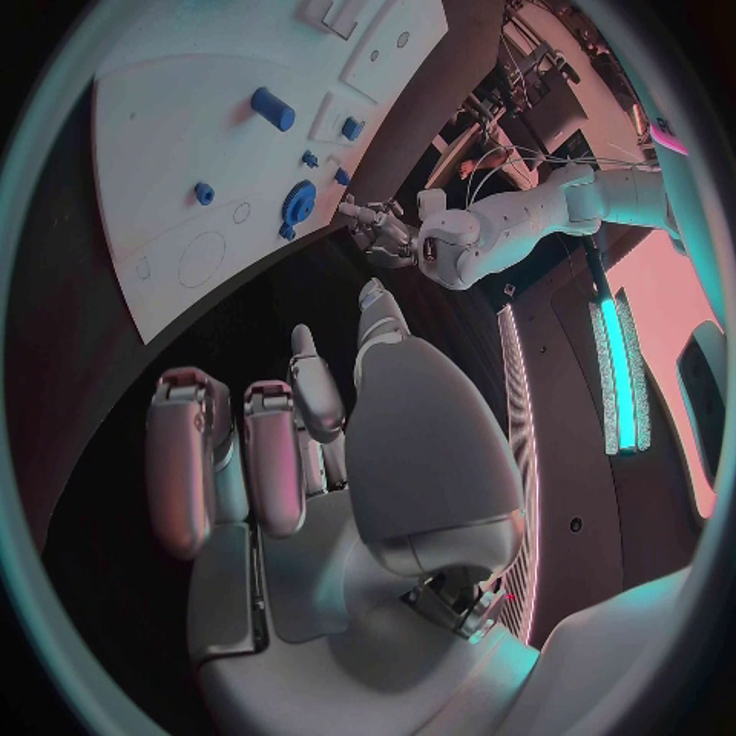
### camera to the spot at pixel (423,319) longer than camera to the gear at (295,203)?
yes

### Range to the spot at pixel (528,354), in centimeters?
158.4 cm

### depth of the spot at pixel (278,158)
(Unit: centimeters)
17.2 cm

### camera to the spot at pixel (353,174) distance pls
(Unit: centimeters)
33.5 cm

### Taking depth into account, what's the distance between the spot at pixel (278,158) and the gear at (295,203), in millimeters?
73 mm

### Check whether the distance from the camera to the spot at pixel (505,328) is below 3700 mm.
yes

